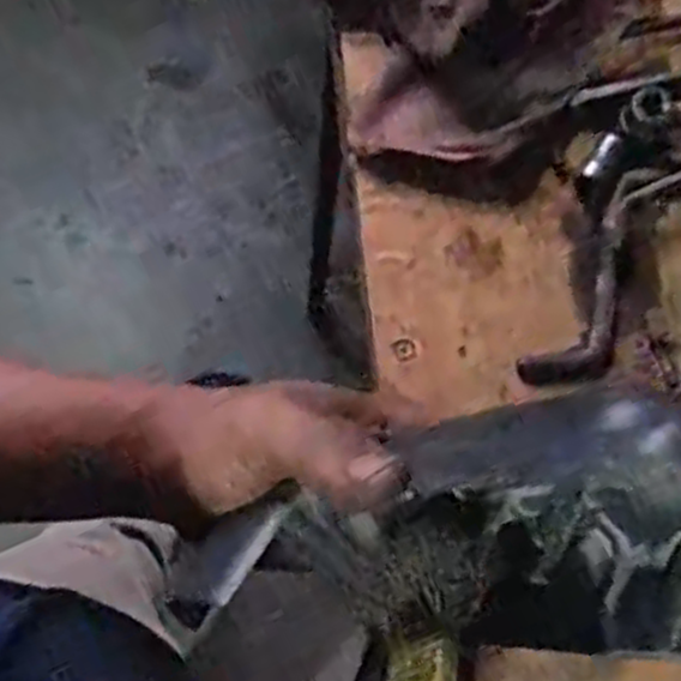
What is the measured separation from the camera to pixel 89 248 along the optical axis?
146.3cm

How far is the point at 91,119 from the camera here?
148.8 cm

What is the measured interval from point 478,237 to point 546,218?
48mm

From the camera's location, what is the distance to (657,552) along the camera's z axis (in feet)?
0.978

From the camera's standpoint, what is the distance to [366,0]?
681 millimetres

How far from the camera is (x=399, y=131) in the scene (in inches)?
25.57

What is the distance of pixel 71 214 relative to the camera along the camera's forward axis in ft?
4.840

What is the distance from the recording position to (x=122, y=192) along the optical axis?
147.0cm

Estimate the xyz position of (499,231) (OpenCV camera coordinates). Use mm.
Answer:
(105, -70, 643)

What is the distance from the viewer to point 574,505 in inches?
11.77

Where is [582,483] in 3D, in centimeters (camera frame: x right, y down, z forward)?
(7.7, 4.6, 30.0)

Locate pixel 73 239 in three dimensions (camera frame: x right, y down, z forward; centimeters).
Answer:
(-40.5, -14.9, 147.1)

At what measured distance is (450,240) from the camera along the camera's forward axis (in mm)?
638
